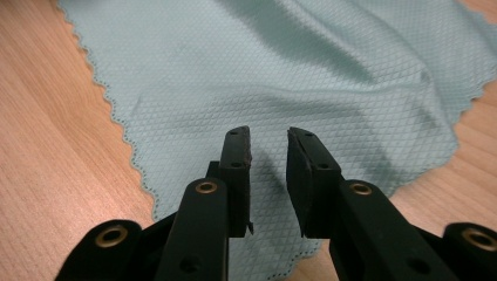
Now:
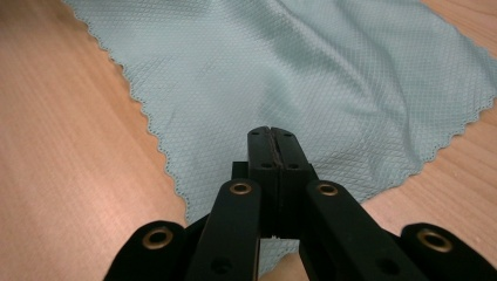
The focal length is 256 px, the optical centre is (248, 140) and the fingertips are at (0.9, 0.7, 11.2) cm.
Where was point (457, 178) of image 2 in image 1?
[457, 171]
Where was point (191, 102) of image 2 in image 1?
[162, 85]
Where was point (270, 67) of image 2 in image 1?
[255, 48]
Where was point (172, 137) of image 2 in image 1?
[140, 125]
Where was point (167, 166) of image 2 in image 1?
[133, 159]
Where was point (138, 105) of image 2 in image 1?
[101, 90]
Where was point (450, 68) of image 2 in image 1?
[445, 38]
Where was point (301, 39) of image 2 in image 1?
[287, 14]
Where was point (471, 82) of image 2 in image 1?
[470, 52]
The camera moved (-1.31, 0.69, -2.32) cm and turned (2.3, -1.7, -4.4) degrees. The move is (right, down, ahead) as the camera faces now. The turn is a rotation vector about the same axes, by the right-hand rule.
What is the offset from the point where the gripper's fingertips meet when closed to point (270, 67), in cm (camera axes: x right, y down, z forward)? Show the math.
In image 1: (255, 48)
Lens distortion: small
With the camera's turn undone = (255, 48) rotated by (-2.3, 1.7, 4.4) degrees = (269, 60)
Shift in y = 60 − 67 = -7 px, too small to triangulate
Estimated depth ≈ 17.3 cm
Right of the camera = (x − centre x) × depth / focal length = (270 − 248) × 17.3 / 256 = 1.5 cm
Down from the camera = (y − centre y) × depth / focal length = (67 − 140) × 17.3 / 256 = -4.9 cm
From the fingertips = (right, down, depth) − fingertips = (1.5, -4.9, 17.3) − (0.9, 0.7, 11.2) = (0.6, -5.6, 6.1) cm
Between the fingers? no
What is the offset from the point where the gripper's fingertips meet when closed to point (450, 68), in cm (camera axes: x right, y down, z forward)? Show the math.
In image 1: (445, 38)
Lens distortion: small, but there's too little parallax to triangulate reliably
Estimated depth ≈ 17.6 cm
Right of the camera ≈ 14.1 cm
Down from the camera ≈ -5.0 cm
From the fingertips = (right, down, depth) − fingertips = (14.1, -5.0, 17.6) − (0.9, 0.7, 11.2) = (13.2, -5.7, 6.4) cm
Between the fingers? no
